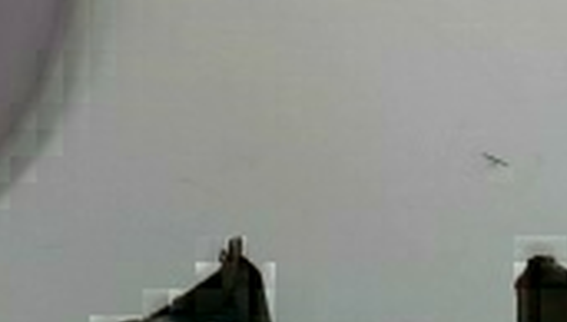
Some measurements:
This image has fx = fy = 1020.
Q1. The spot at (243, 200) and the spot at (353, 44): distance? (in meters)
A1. Estimated: 0.064 m.

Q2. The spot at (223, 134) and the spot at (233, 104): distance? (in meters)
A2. Estimated: 0.011 m.

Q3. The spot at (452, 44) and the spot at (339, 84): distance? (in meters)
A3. Estimated: 0.040 m.

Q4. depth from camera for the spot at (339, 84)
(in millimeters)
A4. Approximately 348 mm.

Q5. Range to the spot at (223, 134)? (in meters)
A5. Roughly 0.344 m.

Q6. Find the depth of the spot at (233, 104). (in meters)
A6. Its depth is about 0.345 m.

